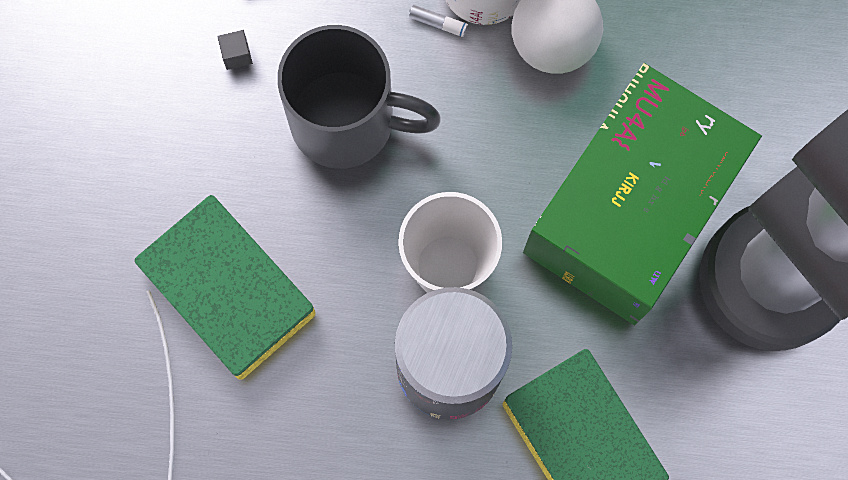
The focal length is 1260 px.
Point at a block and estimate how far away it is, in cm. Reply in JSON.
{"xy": [234, 49], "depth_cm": 93.0}
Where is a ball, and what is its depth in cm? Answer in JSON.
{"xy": [557, 33], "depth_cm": 89.0}
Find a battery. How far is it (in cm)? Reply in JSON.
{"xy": [438, 20], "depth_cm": 94.7}
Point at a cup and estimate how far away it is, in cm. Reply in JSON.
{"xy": [450, 241], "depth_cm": 91.4}
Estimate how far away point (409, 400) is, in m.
0.883
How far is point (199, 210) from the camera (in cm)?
89.5
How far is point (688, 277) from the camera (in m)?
0.913
